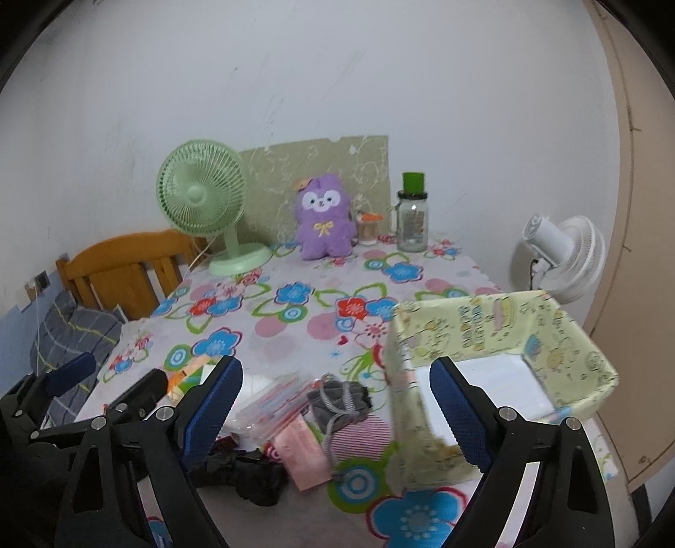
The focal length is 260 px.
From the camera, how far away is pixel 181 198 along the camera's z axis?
441 mm

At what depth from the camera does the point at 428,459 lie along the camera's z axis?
0.117 m

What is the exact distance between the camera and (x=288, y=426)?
224 millimetres

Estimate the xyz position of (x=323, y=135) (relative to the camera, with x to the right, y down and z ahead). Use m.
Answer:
(-0.032, -0.400, 0.591)

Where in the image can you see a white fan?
[561,253]

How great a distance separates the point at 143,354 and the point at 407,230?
23.56 inches

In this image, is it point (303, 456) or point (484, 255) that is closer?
point (303, 456)

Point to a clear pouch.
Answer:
(274, 405)

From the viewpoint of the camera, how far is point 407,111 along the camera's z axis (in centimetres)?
55.0

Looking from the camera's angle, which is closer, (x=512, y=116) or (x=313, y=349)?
(x=313, y=349)

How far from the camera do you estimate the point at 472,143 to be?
0.579 metres

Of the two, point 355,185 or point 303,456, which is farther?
point 355,185

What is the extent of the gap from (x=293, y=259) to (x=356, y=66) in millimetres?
545

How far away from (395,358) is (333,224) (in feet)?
1.398

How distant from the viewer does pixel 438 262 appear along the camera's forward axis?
0.540 m

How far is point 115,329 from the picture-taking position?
27.95 inches

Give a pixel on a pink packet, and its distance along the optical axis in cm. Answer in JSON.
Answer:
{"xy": [304, 453], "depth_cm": 20.0}

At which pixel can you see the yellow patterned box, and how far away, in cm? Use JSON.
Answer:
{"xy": [498, 337], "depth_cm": 25.7}

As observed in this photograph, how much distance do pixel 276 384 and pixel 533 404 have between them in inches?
11.49

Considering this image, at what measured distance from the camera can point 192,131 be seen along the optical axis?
0.561 meters

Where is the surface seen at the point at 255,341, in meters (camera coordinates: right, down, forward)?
(-0.119, 0.078, 0.369)
